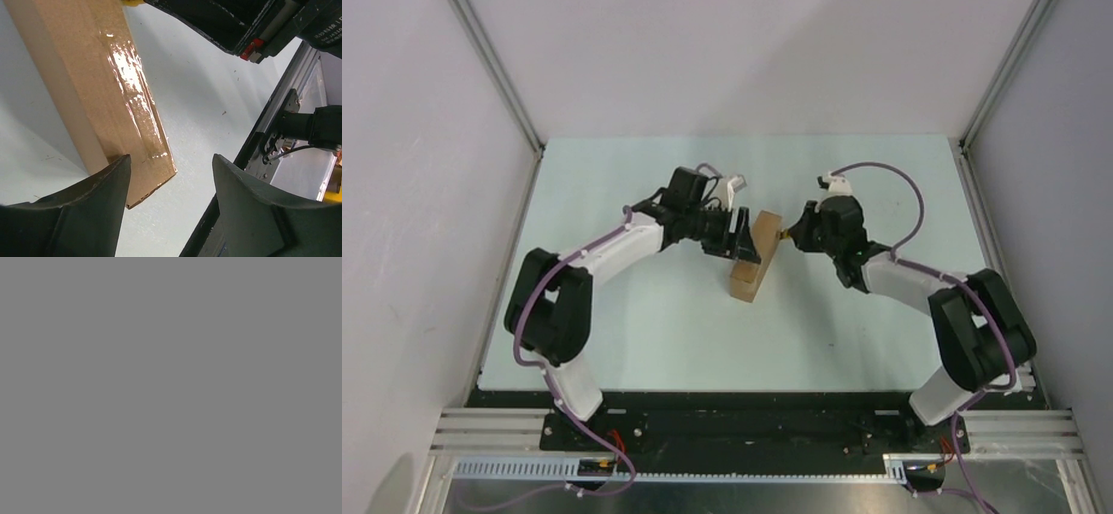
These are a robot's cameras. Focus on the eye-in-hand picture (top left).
**Please determine whether the point at column 162, row 145 is closer to the camera than the tape at column 133, row 91.**
Nope.

**depth from camera for the point at column 40, row 209
(Unit: meters)**
0.050 metres.

**Find the difference in distance from the camera, the point at column 150, row 48 versus the point at column 67, row 205. (Unit: meters)**
0.194 metres.

